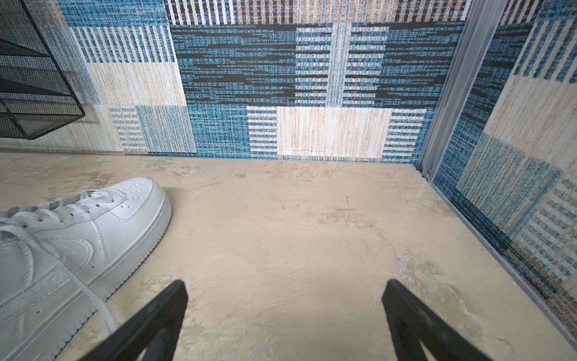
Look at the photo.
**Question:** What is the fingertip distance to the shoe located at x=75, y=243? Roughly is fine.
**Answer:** 22 centimeters

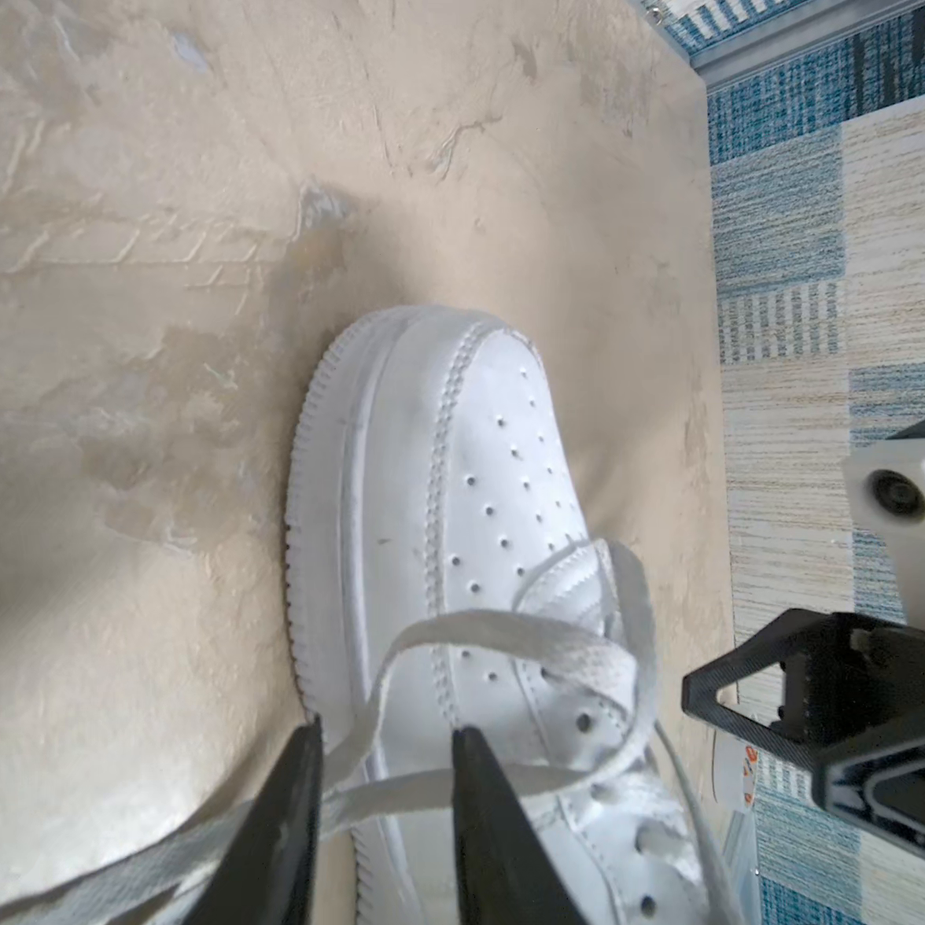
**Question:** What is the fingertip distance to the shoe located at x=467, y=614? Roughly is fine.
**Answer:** 3 centimeters

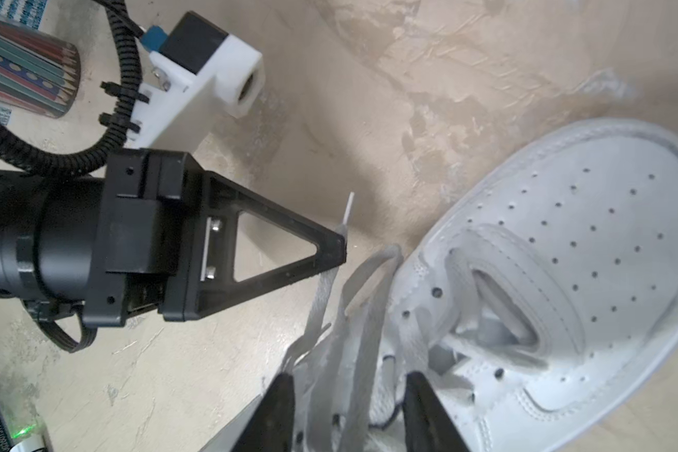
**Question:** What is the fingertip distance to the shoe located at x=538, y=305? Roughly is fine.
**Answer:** 7 centimeters

